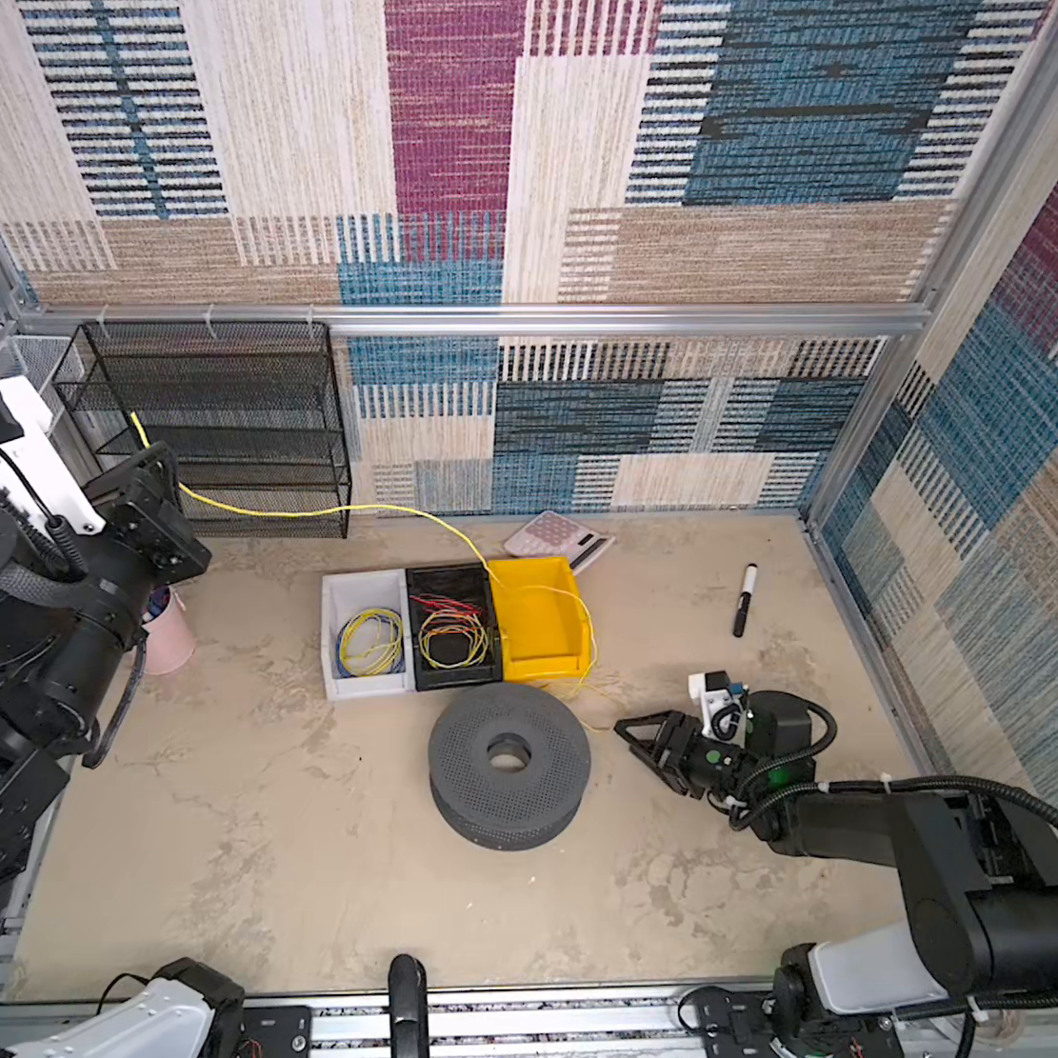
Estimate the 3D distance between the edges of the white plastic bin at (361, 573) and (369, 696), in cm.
18.9
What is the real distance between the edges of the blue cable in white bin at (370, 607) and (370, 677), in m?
0.121
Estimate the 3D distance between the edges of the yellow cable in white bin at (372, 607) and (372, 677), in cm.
12.1
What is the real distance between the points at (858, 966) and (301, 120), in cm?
98.8
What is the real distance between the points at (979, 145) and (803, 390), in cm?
34.6
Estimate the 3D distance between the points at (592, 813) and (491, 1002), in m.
0.248
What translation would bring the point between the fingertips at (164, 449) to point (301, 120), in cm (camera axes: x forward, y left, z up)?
30.4, -3.3, 42.1
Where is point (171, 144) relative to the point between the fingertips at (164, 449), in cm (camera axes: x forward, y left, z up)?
32.2, 11.6, 40.6
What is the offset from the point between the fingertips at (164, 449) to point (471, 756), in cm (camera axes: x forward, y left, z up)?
39.4, -22.4, -29.8
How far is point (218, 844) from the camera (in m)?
0.880
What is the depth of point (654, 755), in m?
0.824
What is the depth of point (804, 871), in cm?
86.3
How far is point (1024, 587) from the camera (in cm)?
83.5
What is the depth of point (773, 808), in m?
0.703
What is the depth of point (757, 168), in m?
0.855
